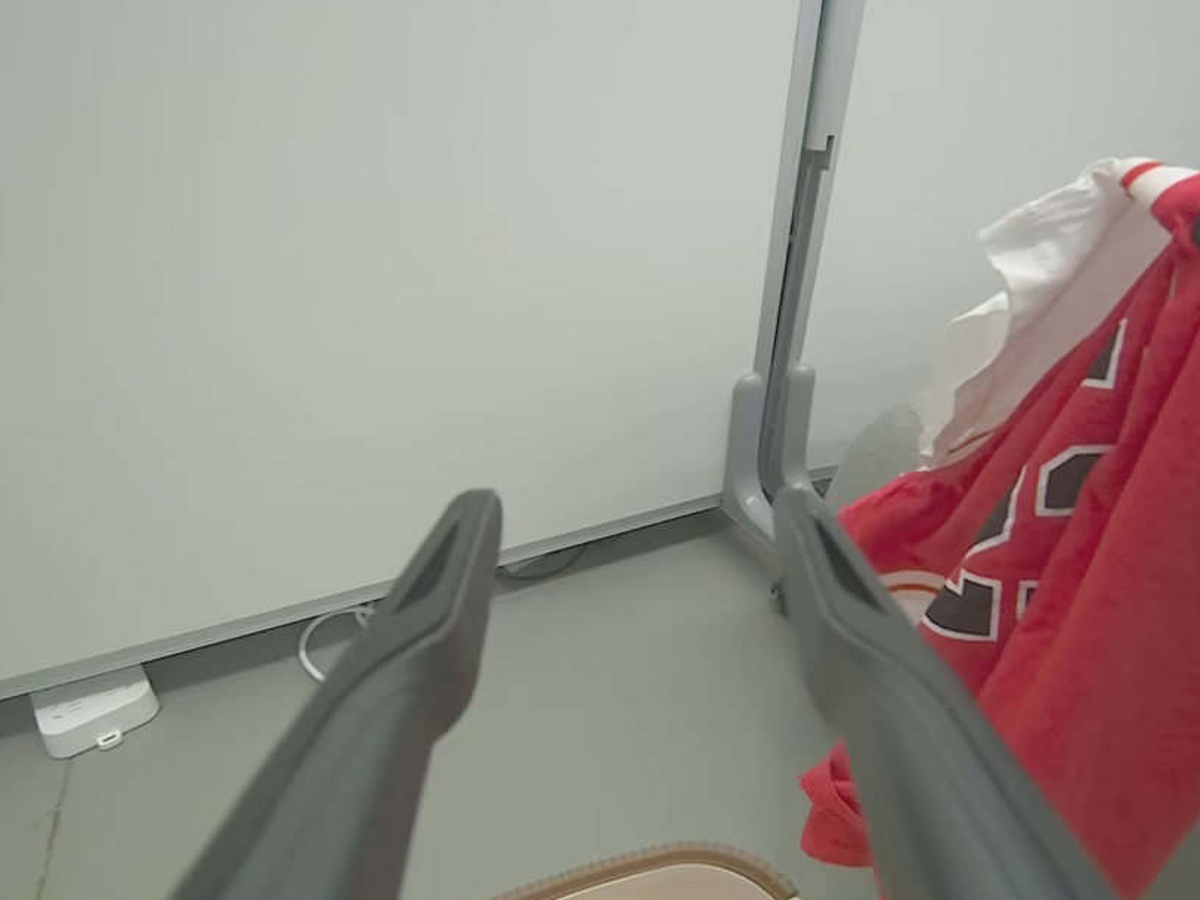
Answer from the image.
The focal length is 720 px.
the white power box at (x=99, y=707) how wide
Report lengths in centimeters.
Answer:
Around 6.7 cm
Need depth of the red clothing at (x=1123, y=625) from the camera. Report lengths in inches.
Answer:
Around 7.5 in
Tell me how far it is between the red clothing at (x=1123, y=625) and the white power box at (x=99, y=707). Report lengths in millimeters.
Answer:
Around 825 mm
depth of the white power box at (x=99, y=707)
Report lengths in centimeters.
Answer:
Around 65.8 cm
